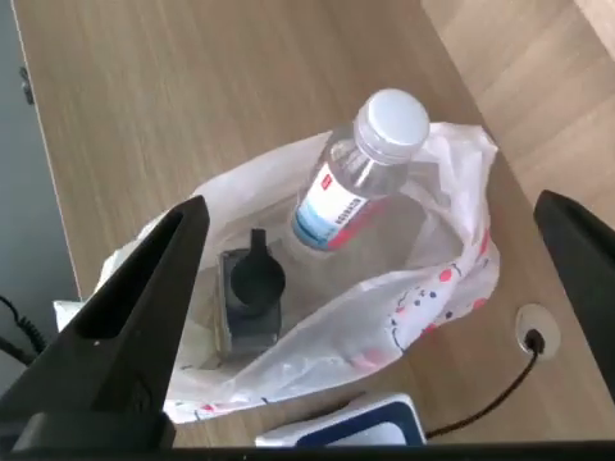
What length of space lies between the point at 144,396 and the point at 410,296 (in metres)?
0.257

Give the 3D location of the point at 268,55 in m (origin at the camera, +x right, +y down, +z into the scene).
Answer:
(-0.043, -0.194, 0.468)

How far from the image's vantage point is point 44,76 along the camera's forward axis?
0.401 m

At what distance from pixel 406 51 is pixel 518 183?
21.4cm

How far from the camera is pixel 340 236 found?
330 millimetres

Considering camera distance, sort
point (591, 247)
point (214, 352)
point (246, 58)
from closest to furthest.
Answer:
1. point (591, 247)
2. point (214, 352)
3. point (246, 58)

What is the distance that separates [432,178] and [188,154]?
0.742 feet

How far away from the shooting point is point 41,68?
0.403 meters

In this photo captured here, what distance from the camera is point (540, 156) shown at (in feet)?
1.394

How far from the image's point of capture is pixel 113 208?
14.65 inches

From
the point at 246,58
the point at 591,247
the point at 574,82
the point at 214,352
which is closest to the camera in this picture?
the point at 591,247

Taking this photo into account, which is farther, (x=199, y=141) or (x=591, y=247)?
(x=199, y=141)

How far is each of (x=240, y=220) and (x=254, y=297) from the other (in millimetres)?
108

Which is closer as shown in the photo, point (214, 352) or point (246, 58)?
point (214, 352)

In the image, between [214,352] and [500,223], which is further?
[500,223]

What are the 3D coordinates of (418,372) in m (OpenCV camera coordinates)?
(0.102, 0.130, 0.380)

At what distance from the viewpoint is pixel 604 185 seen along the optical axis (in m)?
0.375

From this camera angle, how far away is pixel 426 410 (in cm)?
36.8

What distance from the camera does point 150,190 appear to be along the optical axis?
385 mm

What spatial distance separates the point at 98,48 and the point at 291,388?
0.372 metres

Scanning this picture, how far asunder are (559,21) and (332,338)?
14.08 inches

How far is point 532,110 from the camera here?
0.417 m

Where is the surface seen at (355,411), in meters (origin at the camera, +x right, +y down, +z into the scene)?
(0.034, 0.128, 0.296)
